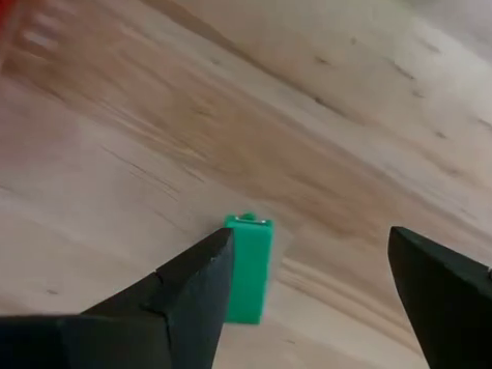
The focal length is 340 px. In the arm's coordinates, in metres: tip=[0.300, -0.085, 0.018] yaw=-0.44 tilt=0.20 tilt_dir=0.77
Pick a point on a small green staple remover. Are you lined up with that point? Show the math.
Small green staple remover: pixel (248, 267)
Where the gripper would land: (305, 217)
Error right in the picture ≈ -0.022 m
Error up in the picture ≈ -0.014 m
Picture right, in the arm's axes = (cos(yaw), sin(yaw)) = (cos(-0.44), sin(-0.44)) = (0.905, -0.426)
Picture up, in the arm's axes = (-sin(yaw), cos(yaw)) = (0.426, 0.905)
Move = error right * picture right + error up * picture up = -0.022 * (0.905, -0.426) + (-0.014) * (0.426, 0.905) = (-0.026, -0.003) m
Goal = tip + move = (0.300, -0.085) + (-0.026, -0.003) = (0.274, -0.088) m
Distance to move = sqrt((-0.026)^2 + (-0.003)^2) = 0.026 m
Lined up (within 0.02 m)? 0.026 >= 0.02, so no
